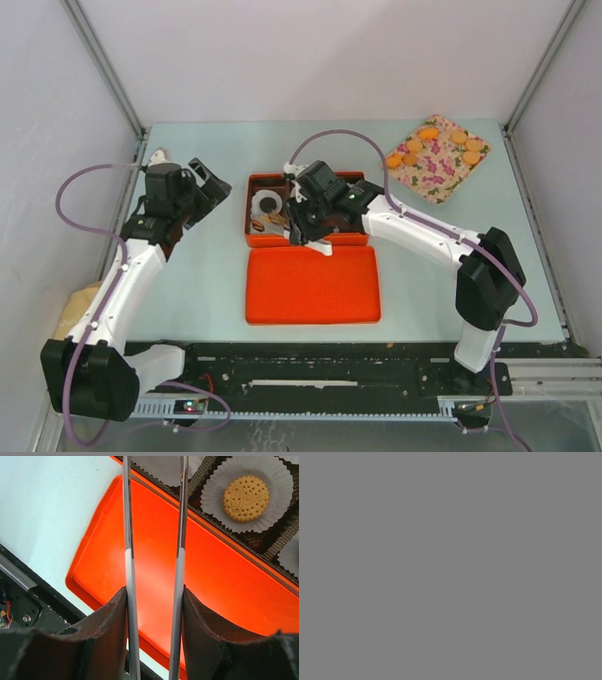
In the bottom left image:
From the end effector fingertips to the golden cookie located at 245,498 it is 15.2 centimeters.
